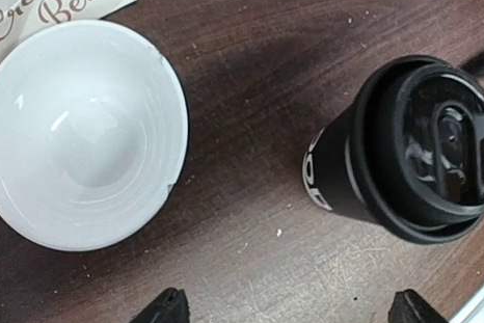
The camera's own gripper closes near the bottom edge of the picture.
### The cup located at <402, 150>: nearer than 0.037 m to the end effector's fingertips? (Y/N)
N

### Should the hand be moved left or right to match up with the white bowl located at <80, 134>?
Should be left.

